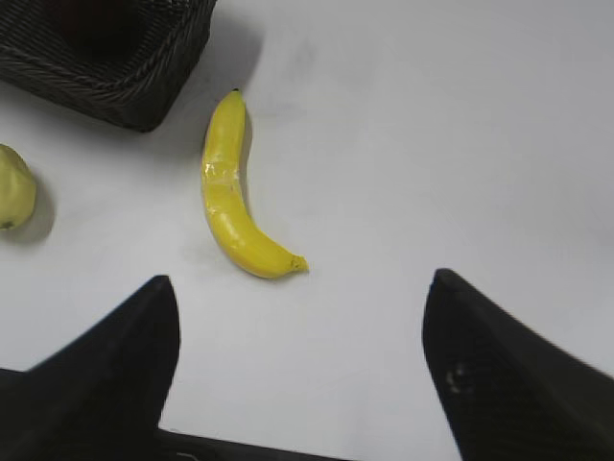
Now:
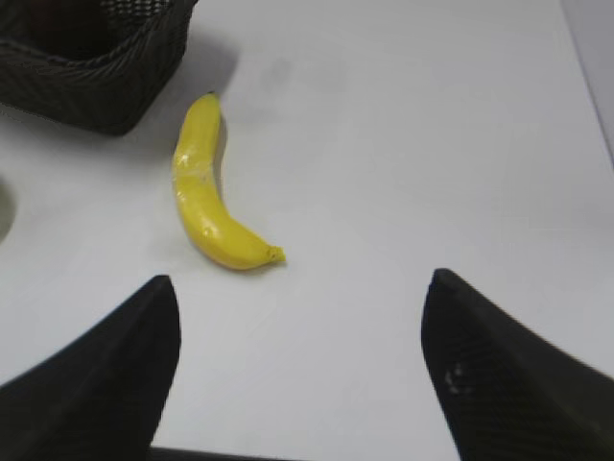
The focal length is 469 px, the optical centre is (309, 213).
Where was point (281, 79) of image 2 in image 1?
[306, 68]
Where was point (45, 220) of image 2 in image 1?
[83, 222]
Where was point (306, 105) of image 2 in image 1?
[330, 98]
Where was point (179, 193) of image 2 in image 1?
[208, 204]
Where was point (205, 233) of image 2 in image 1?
[233, 246]
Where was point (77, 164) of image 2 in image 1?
[109, 163]
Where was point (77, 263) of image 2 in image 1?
[115, 266]
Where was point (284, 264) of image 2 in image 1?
[306, 271]
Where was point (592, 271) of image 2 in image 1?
[602, 285]
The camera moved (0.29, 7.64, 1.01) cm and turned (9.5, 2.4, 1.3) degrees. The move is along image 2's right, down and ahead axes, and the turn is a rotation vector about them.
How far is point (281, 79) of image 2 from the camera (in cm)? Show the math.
Match in image 1: (306, 68)
Lens distortion: small
Corrected for the turn = (306, 68) rotated by (-9.5, -2.4, -1.3) degrees = (284, 150)
Parallax in y = 150 - 79 = 71 px
Pixels from centre = 150 - 213 = -63 px
Depth = (focal length * move down - pixels from centre * move ahead) / parallax = (469 * 7.64 - (-63) * 1.01) / 71 = (3583.16 - (-63.63)) / 71 = 3646.79 / 71 = 51.4 cm
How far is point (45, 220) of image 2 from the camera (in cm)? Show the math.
Match in image 1: (83, 222)
Lens distortion: small
Corrected for the turn = (83, 222) rotated by (-9.5, -2.4, -1.3) degrees = (55, 307)
Parallax in y = 307 - 220 = 87 px
Pixels from centre = 307 - 213 = 94 px
Depth = (focal length * move down - pixels from centre * move ahead) / parallax = (469 * 7.64 - 94 * 1.01) / 87 = (3583.16 - 94.94) / 87 = 3488.22 / 87 = 40.1 cm
